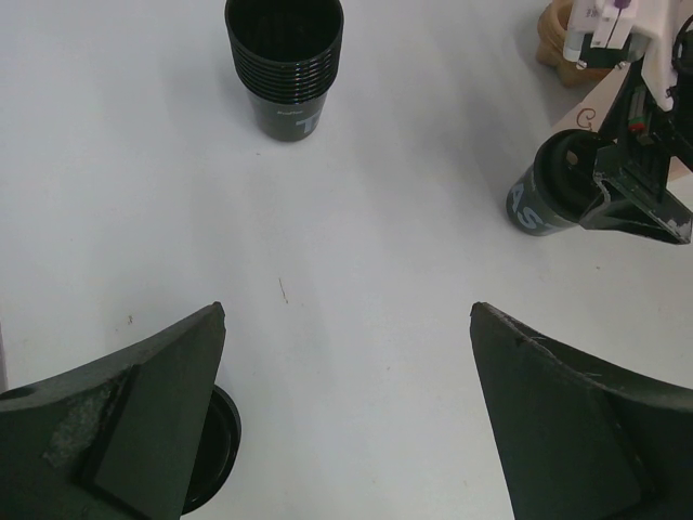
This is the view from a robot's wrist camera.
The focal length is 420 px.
the lidded coffee cup @ (538, 199) observed depth (metres)	0.382
nearest to cam (point (593, 189)|point (575, 234))	point (593, 189)
depth to point (1, 165) (metres)	0.397
camera-to-point (67, 313) distance (metres)	0.375
distance point (1, 165) to the lidded coffee cup @ (538, 199) (metres)	0.503
point (207, 211) / point (575, 234) distance (metres)	0.389
estimated 3D distance, point (67, 313) to point (101, 275) (metres)	0.043
point (101, 275) camera depth (metres)	0.386
